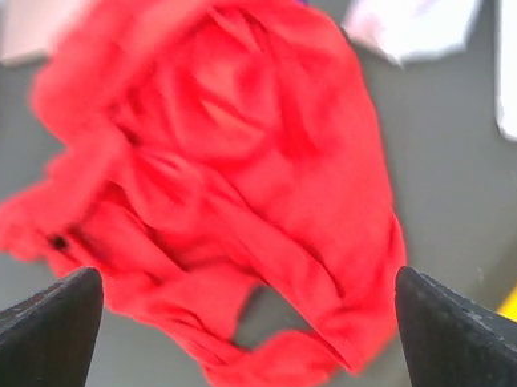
Input: Suppose the cloth at (415, 9) gets nudged to the left in the picture; would it end up more centred?
Output: yes
Input: Which way should the cloth at (415, 9) slide to reach the nearer side edge of the photo, left or right?
Output: right
